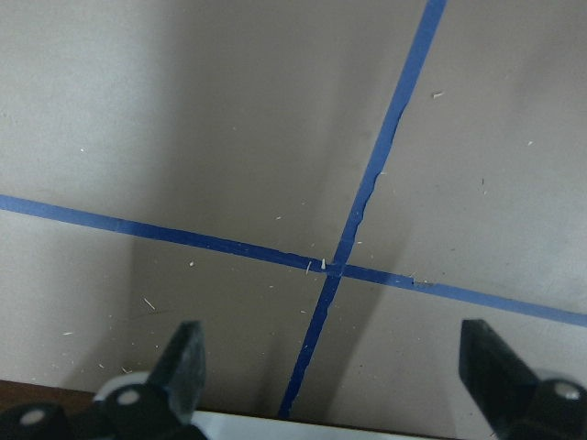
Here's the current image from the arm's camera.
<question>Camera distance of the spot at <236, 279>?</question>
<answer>about 11.6 in</answer>
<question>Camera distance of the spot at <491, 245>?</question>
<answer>about 11.6 in</answer>
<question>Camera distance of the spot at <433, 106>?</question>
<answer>about 10.0 in</answer>
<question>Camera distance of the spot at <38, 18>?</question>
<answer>about 8.8 in</answer>
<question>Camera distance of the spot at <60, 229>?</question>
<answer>about 10.8 in</answer>
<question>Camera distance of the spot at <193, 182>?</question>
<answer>about 10.4 in</answer>
